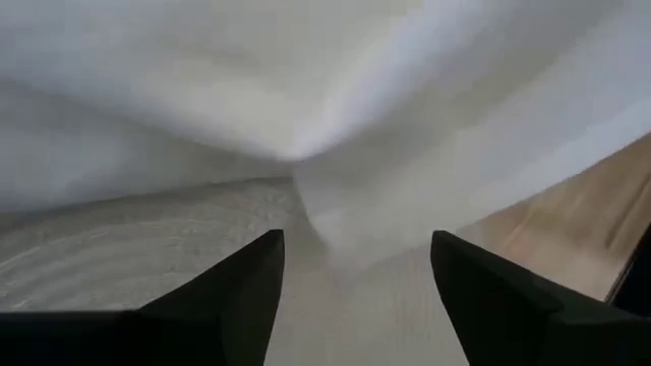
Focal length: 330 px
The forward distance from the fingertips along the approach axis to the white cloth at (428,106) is 6.6cm.
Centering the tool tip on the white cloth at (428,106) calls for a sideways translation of 3.8cm to the right.
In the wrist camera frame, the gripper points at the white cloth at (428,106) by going up.
